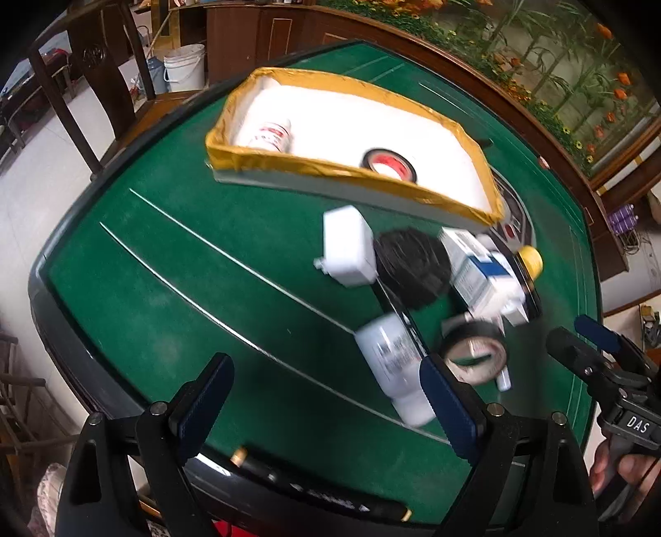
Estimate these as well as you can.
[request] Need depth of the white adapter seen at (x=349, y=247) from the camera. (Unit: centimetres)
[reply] about 16.3 centimetres
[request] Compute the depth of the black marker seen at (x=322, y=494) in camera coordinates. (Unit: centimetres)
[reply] about 12.8 centimetres
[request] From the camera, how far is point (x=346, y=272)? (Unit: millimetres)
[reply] about 167 millimetres
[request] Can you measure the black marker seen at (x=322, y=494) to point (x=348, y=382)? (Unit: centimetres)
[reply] about 8.6 centimetres
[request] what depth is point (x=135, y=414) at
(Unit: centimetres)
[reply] about 12.1 centimetres
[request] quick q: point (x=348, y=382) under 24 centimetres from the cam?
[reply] yes
